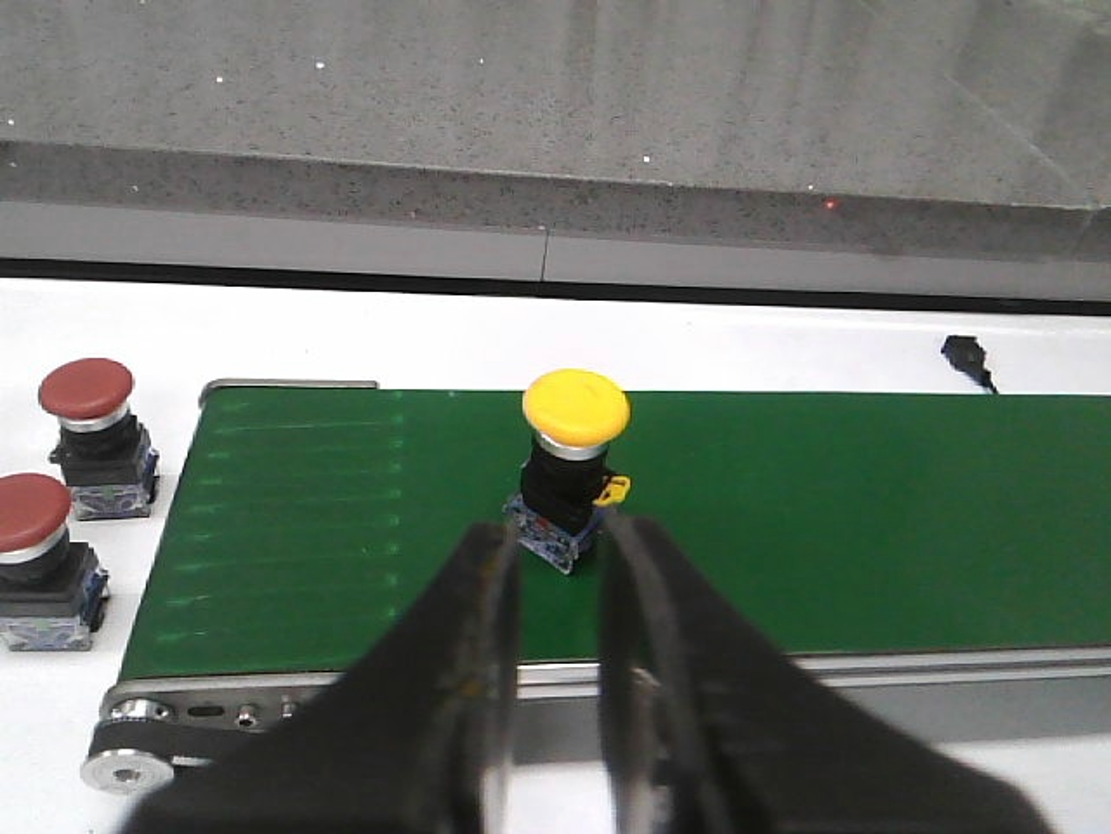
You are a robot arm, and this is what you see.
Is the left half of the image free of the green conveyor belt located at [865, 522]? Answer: yes
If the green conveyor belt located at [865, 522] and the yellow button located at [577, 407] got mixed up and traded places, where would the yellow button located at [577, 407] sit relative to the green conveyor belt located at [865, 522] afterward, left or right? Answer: right
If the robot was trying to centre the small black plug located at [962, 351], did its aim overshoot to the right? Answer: no
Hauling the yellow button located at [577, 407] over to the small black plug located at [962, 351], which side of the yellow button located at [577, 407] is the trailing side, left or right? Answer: left
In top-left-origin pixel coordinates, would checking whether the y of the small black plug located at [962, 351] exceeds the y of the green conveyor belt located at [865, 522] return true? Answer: no
